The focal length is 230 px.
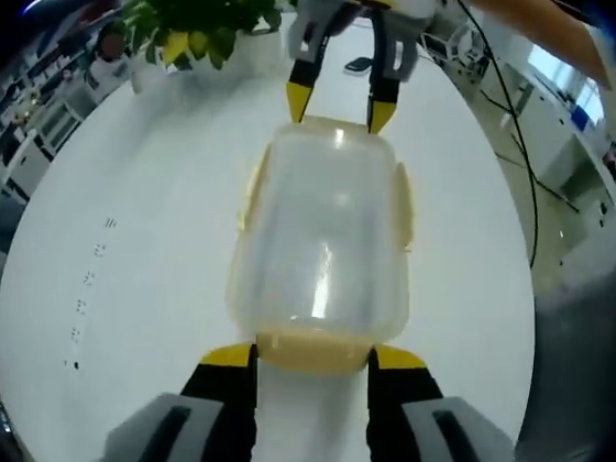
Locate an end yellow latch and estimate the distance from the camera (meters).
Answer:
(311, 352), 0.108 meters

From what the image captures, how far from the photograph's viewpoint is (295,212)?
200mm

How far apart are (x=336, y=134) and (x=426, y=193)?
146 mm

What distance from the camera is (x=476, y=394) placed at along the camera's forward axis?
0.474 feet

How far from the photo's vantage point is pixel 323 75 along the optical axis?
41.4cm

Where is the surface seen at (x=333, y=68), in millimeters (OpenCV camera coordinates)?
(57, -373, 436)

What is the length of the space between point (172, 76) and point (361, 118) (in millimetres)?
585

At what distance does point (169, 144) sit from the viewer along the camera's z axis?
0.31 metres

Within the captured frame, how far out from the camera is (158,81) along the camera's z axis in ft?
1.54

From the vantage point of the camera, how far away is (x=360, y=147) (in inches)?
7.56

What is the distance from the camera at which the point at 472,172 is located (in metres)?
0.28

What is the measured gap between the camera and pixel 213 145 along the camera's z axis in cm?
30.2

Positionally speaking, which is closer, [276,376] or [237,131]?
[276,376]

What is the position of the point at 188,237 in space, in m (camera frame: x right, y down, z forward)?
(-0.131, 0.006, 0.231)

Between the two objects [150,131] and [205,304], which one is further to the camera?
[150,131]

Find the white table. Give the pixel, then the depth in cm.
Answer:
(130,295), 19.7 cm

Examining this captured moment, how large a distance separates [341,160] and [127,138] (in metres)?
0.45

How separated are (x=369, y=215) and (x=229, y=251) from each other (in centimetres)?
13.9

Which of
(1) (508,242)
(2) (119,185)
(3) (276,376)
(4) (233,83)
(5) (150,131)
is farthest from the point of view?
(4) (233,83)
